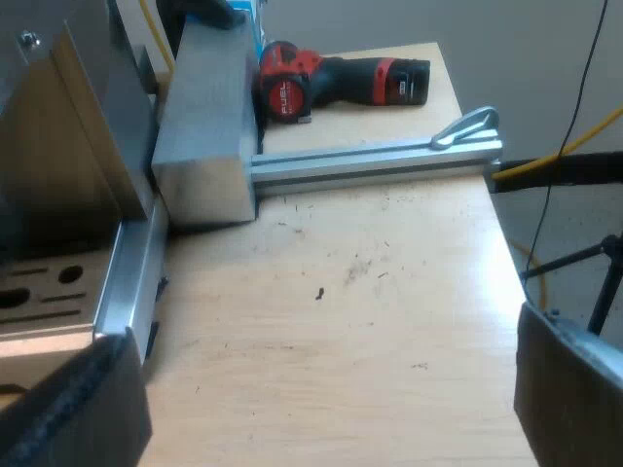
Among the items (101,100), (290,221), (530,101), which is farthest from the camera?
(530,101)

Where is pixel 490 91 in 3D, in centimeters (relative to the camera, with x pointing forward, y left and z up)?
(133.8, -38.0, 34.1)

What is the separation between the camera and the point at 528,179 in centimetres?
160.0

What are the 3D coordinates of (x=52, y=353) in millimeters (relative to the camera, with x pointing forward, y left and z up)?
(416, 186, -76)

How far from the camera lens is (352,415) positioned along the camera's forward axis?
416mm

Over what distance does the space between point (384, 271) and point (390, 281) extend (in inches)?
0.50

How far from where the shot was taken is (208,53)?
25.67 inches

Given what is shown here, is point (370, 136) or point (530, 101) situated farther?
point (530, 101)

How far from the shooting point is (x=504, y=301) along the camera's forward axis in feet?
1.542

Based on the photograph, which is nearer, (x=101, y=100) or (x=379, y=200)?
(x=101, y=100)

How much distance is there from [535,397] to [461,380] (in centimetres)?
33.9

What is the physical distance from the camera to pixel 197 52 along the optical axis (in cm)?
65.7

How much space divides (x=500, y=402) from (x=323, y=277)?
0.176m

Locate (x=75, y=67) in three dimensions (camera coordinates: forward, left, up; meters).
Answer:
(0.411, 0.168, 0.121)

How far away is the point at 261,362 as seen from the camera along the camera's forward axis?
1.497ft

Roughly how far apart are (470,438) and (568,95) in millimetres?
1157

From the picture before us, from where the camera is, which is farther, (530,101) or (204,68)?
(530,101)

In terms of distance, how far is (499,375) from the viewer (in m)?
0.425

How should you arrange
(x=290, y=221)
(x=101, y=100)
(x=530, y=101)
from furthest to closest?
(x=530, y=101) > (x=290, y=221) > (x=101, y=100)

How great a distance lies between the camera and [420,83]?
65.7 centimetres

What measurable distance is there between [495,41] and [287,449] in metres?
1.088

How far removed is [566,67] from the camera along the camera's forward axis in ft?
4.266

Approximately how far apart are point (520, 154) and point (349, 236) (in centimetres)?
105.4
